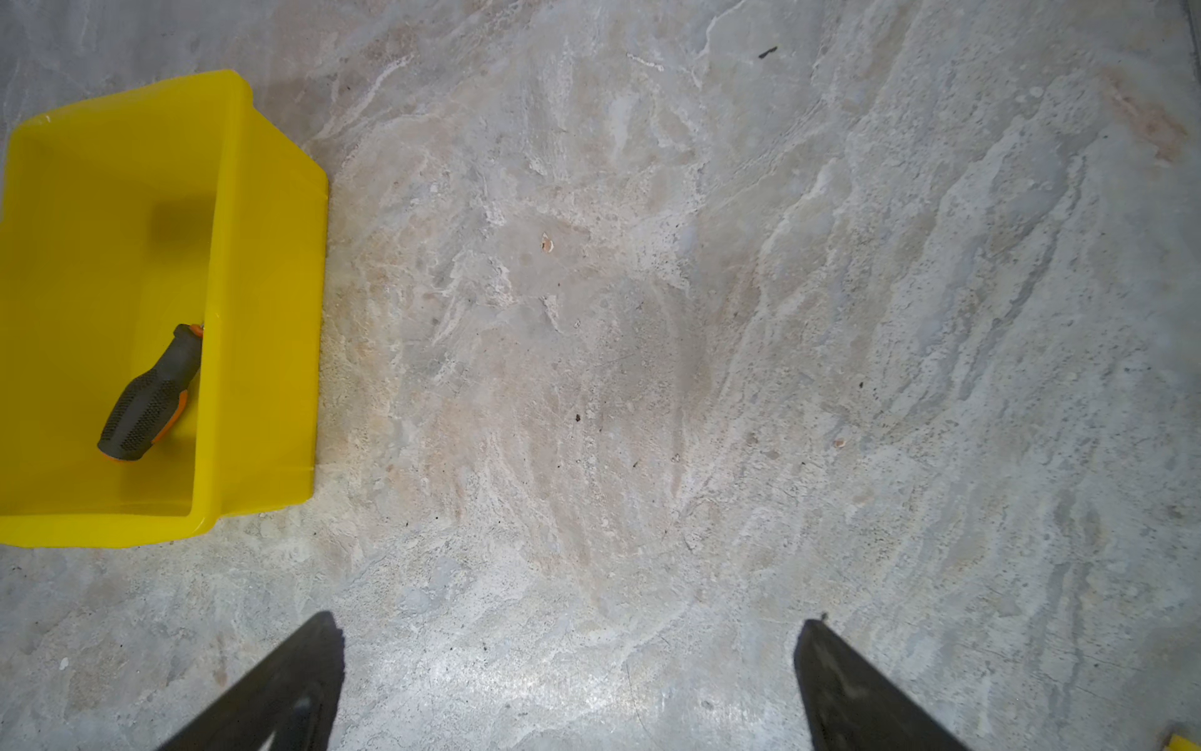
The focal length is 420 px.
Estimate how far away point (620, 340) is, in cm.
25.1
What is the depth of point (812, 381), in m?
0.23
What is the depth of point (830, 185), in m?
0.24
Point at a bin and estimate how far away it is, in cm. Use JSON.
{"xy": [164, 214], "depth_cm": 32.2}
